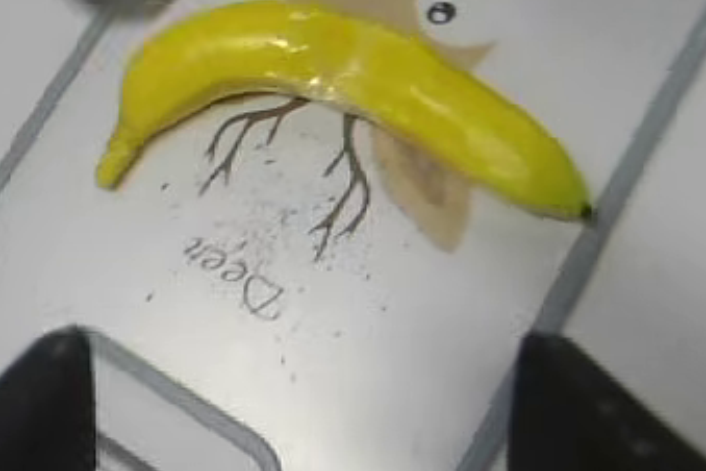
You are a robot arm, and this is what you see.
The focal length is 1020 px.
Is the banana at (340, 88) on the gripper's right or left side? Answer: Right, I think.
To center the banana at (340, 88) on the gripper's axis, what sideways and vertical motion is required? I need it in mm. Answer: It's 17 mm to the right and 39 mm down in the gripper's frame.
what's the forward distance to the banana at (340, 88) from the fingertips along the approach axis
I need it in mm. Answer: I'd say 252 mm.
